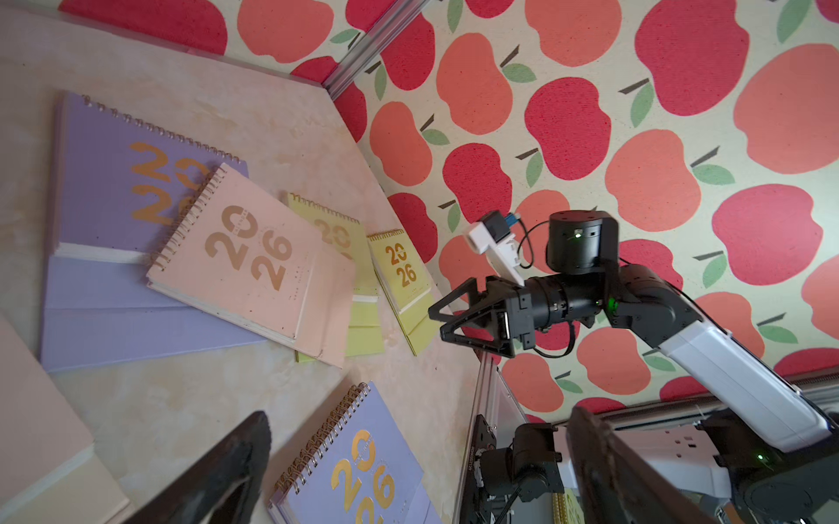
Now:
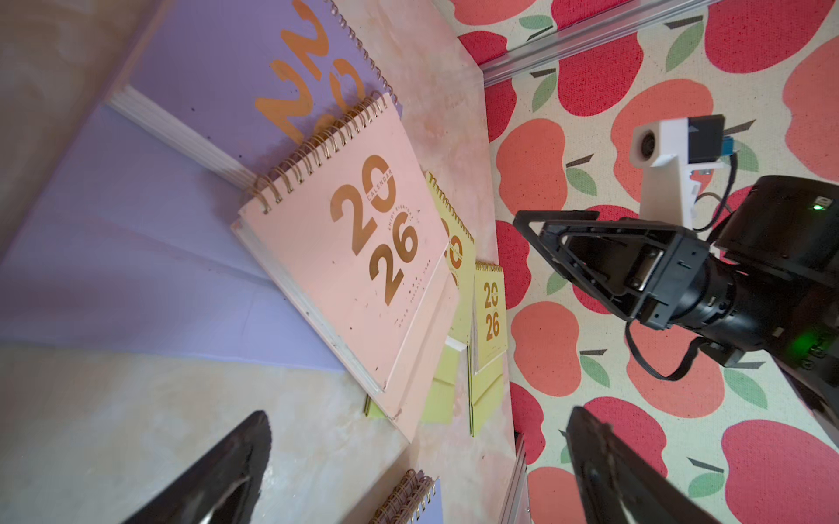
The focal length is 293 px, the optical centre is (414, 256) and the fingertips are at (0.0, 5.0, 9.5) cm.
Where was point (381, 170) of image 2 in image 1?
[238, 213]
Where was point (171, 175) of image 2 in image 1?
[103, 274]
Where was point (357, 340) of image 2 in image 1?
[259, 316]
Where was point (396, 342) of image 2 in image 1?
[295, 309]
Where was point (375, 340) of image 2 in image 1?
[275, 312]
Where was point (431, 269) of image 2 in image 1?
[312, 256]
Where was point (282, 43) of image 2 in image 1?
[134, 174]
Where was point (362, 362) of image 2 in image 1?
[269, 327]
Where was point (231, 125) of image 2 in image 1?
[123, 234]
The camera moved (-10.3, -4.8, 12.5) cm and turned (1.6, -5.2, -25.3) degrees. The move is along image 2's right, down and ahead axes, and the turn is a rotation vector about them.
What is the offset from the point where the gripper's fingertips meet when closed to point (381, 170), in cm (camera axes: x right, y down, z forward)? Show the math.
Match in image 1: (238, 213)
Lens distortion: small
Corrected for the turn = (238, 213) rotated by (-1.6, 5.2, 25.3) degrees = (304, 161)
Parallax in x = 304 - 381 = -77 px
Pixels from centre = 304 - 414 = -110 px
Depth = (focal length * move right - pixels from centre * move ahead) / parallax = (293 * (-10.3) - (-110) * 12.5) / (-77) = (-3017.9 - (-1375)) / (-77) = -1642.9 / (-77) = 21.3 cm
Right of the camera ~ -2.4 cm
Down from the camera ~ -5.8 cm
From the fingertips = (right, down, depth) - fingertips = (-2.4, -5.8, 21.3) - (0.0, 5.0, 9.5) = (-2.4, -10.8, 11.8) cm
Between the fingers? no
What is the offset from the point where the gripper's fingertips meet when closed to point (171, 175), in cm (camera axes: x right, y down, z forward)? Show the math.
Match in image 1: (103, 274)
Lens distortion: small, but non-square pixels can throw off triangulation
Depth ~ 12.1 cm
Right of the camera ~ -10.0 cm
Down from the camera ~ -3.1 cm
From the fingertips = (right, down, depth) - fingertips = (-10.0, -3.1, 12.1) - (0.0, 5.0, 9.5) = (-10.0, -8.1, 2.6) cm
Between the fingers? no
